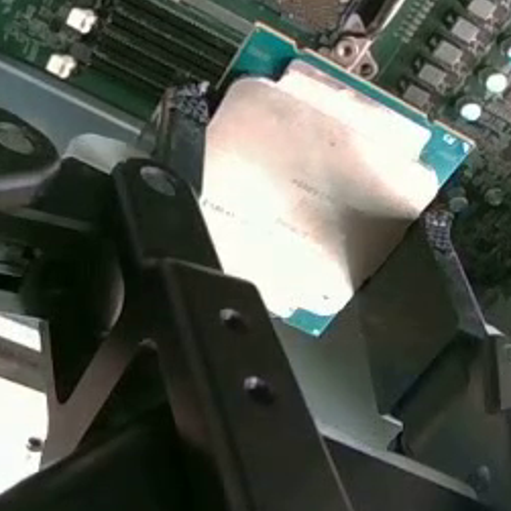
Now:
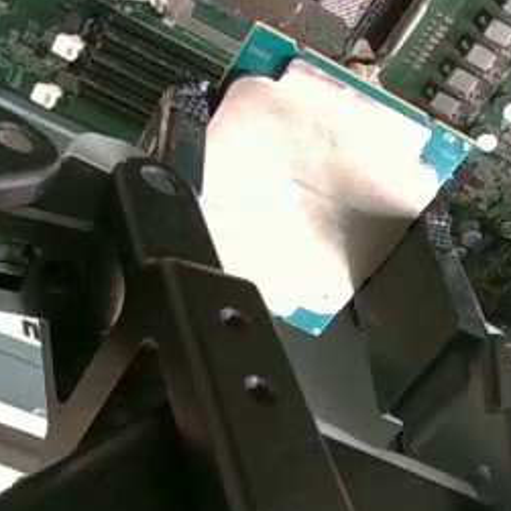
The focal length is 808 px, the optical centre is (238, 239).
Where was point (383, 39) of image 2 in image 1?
[374, 14]
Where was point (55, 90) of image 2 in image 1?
[69, 61]
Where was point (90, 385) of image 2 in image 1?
on the gripper
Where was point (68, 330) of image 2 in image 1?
on the gripper
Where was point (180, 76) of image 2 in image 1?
[185, 49]
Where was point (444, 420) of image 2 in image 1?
on the gripper
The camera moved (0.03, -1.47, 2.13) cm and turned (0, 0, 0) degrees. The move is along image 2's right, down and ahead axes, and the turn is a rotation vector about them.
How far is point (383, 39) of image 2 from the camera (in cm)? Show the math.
Same point in image 1: (374, 14)
Lens distortion: small
With the camera's turn undone = (374, 14) rotated by (0, 0, 0) degrees = (374, 14)
Shift in y = 14 - 39 = -25 px
Pixels from centre = 14 - 239 = -225 px
Depth = (focal length * move down - pixels from centre * move ahead) / shift = (808 * (-1.47) - (-225) * 2.13) / (-25) = (-1187.76 - (-479.25)) / (-25) = -708.51 / (-25) = 28.3 cm
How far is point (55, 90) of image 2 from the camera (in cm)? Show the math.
Same point in image 1: (69, 61)
Lens distortion: small
With the camera's turn undone = (69, 61) rotated by (0, 0, 0) degrees = (69, 61)
Shift in y = 61 - 90 = -29 px
Pixels from centre = 61 - 239 = -178 px
Depth = (focal length * move down - pixels from centre * move ahead) / shift = (808 * (-1.47) - (-178) * 2.13) / (-29) = (-1187.76 - (-379.14)) / (-29) = -808.62 / (-29) = 27.9 cm
